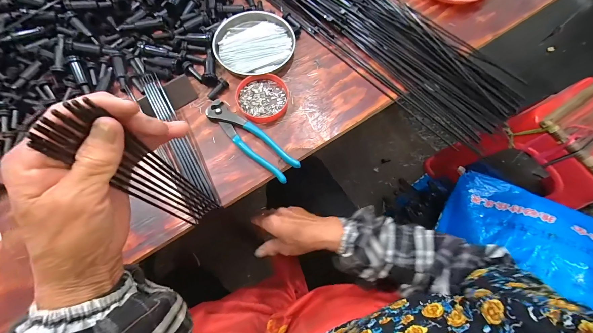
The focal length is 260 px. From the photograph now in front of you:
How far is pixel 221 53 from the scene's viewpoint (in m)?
0.439

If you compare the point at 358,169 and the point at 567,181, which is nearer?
the point at 567,181

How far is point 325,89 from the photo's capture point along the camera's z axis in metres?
0.428

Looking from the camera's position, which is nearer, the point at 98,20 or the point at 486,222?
the point at 98,20

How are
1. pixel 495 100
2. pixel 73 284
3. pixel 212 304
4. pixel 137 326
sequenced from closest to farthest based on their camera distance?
pixel 73 284 < pixel 137 326 < pixel 495 100 < pixel 212 304

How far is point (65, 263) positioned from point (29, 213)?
0.038 meters

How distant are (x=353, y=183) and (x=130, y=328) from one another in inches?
40.85

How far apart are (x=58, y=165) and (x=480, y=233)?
0.909m

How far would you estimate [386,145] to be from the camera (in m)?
1.202

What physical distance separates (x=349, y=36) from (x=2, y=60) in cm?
56.3

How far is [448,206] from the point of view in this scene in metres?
0.867

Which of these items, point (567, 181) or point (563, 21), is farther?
point (563, 21)

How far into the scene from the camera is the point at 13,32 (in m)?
0.426

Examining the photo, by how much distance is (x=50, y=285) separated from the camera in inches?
6.84

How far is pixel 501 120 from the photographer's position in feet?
1.345

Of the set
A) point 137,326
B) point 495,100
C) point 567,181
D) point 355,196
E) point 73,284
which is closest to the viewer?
point 73,284

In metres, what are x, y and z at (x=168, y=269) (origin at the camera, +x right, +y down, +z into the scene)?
(-0.507, 0.409, 1.026)

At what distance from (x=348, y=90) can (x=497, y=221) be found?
2.056ft

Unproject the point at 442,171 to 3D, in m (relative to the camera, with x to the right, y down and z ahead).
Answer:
(0.634, 0.021, 1.125)

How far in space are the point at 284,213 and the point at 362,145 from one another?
851 mm

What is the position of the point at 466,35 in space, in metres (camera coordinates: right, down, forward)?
(0.310, -0.240, 0.474)

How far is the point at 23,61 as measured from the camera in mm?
430

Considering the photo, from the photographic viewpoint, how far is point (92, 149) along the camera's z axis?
0.168 meters
